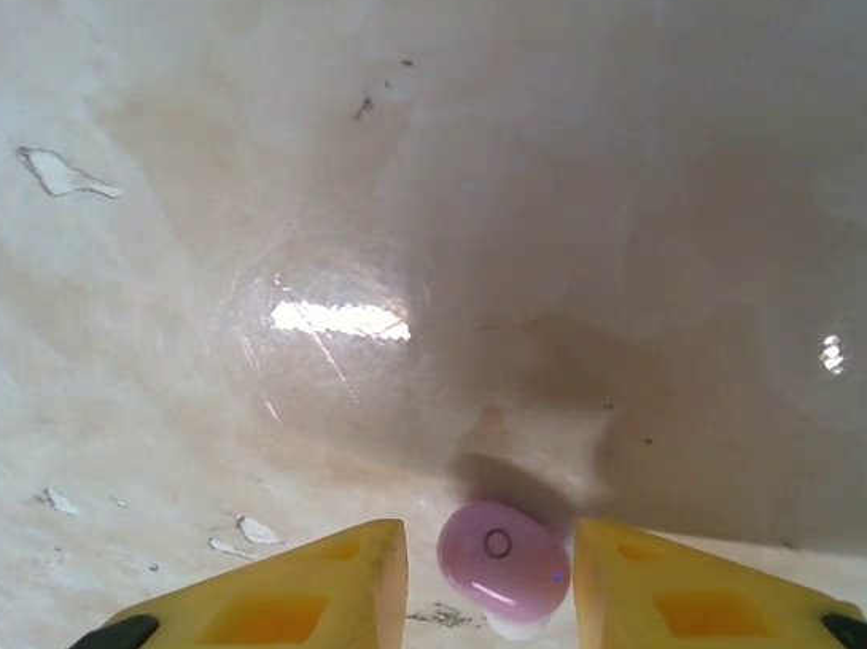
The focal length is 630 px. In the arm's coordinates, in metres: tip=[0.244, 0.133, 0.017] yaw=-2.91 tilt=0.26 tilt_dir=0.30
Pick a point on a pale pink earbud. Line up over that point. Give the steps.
Pale pink earbud: at (503, 560)
Where the gripper would land: (491, 550)
Gap right in the picture ≈ 0.002 m
Gap up in the picture ≈ 0.000 m
Picture right, in the arm's axes = (cos(yaw), sin(yaw)) = (cos(-2.91), sin(-2.91)) = (-0.973, -0.230)
Picture up, in the arm's axes = (-sin(yaw), cos(yaw)) = (0.230, -0.973)
Move = gap right · picture right + gap up · picture up = 0.002 · (-0.973, -0.230) + 0.000 · (0.230, -0.973) = (-0.002, 0.000) m
New position = tip + move = (0.244, 0.133) + (-0.002, 0.000) = (0.242, 0.133) m
Length of the move = √((-0.002)² + 0.000²) = 0.002 m
Lined up before moving (within 0.02 m)? 0.002 < 0.02, so yes
